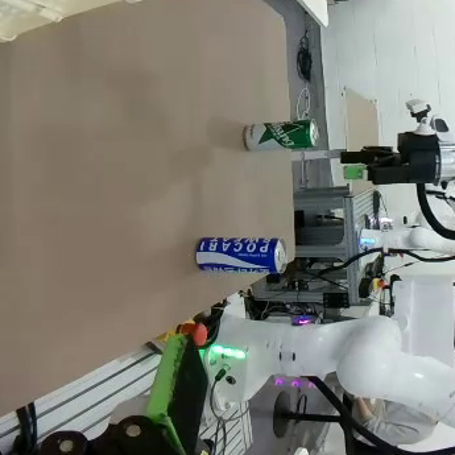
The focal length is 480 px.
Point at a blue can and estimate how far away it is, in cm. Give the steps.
Location: (240, 253)
Edge pixels: (195, 255), (285, 255)
Size in the image = 285 − 195 = 90 px
Real size ≈ 13.7 cm
Depth = focal length × real size ÷ size in the image = 480 × 13.7 ÷ 90 = 73.1 cm
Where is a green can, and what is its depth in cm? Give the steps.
Location: (280, 133)
Edge pixels: (241, 136), (317, 134)
Size in the image = √((317 − 241)² + (136 − 134)²) = 76 px
Real size ≈ 14.3 cm
Depth = focal length × real size ÷ size in the image = 480 × 14.3 ÷ 76 = 90.3 cm
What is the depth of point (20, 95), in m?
0.401
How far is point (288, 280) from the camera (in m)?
3.067
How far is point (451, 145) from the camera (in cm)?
80.9
